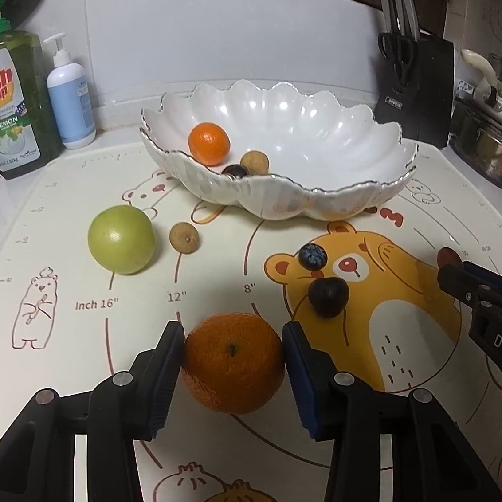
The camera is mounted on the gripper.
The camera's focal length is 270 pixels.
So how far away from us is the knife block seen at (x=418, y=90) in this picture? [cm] 31.0 centimeters
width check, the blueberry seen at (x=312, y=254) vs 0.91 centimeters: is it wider yes
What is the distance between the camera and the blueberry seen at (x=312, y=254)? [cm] 19.1 centimeters
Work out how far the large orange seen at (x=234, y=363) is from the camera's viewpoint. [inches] 3.8 inches
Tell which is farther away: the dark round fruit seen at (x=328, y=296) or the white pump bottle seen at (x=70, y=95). the white pump bottle
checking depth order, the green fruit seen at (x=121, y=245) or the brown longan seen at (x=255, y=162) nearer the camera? the green fruit
